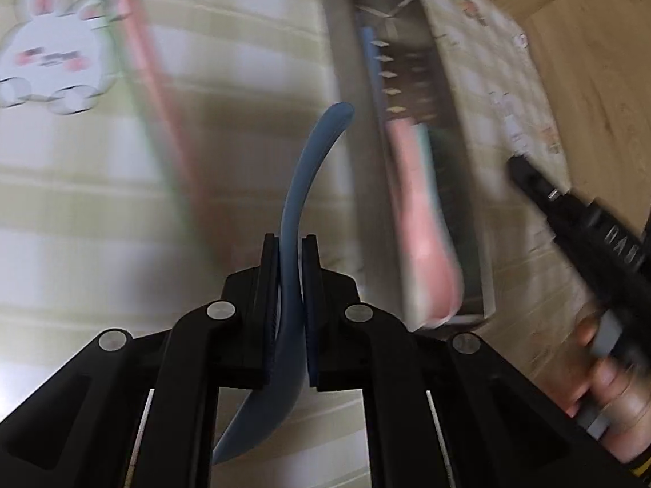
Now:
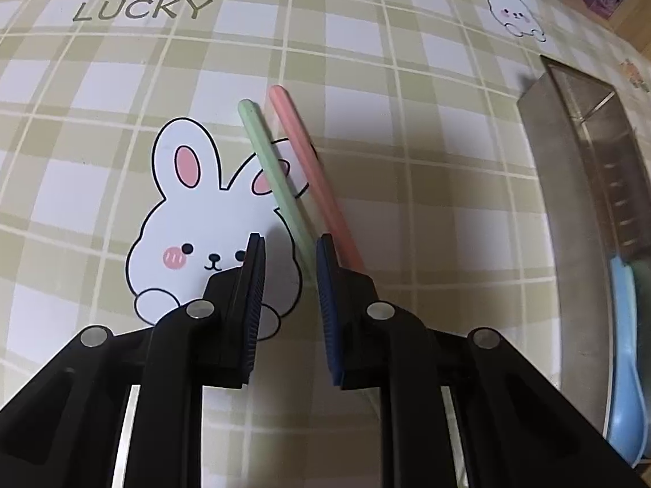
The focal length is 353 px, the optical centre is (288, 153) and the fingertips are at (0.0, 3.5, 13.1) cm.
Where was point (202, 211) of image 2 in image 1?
[49, 28]
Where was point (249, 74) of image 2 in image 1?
out of view
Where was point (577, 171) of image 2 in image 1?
[354, 26]
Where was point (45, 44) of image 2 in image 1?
out of view
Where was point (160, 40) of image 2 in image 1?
out of view
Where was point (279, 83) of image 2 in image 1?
out of view
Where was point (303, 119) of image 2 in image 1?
out of view
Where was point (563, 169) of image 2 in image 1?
[345, 28]
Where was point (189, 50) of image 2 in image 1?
out of view
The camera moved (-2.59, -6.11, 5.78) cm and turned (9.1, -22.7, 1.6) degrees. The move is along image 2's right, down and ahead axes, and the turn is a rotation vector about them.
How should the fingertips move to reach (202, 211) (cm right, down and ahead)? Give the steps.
In image 1: (49, 28)
Lens distortion: too large to triangulate
Estimated depth ≈ 14.1 cm
Right of the camera = (x - centre x) * depth / focal length = (202 - 288) * 14.1 / 353 = -3.4 cm
Down from the camera = (y - centre y) * depth / focal length = (211 - 153) * 14.1 / 353 = 2.3 cm
From the fingertips = (right, down, depth) - fingertips = (-3.4, 2.3, 14.1) - (0.0, 3.5, 13.1) = (-3.4, -1.2, 1.0) cm
If I closed now, would that point be between the fingertips? maybe
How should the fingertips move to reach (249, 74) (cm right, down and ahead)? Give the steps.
In image 1: out of view, so can't triangulate
Estimated depth ≈ 17.8 cm
Right of the camera = (x - centre x) * depth / focal length = (249 - 288) * 17.8 / 353 = -2.0 cm
Down from the camera = (y - centre y) * depth / focal length = (74 - 153) * 17.8 / 353 = -4.0 cm
From the fingertips = (right, down, depth) - fingertips = (-2.0, -4.0, 17.8) - (0.0, 3.5, 13.1) = (-2.0, -7.5, 4.7) cm
If I closed now, would that point be between the fingertips? no
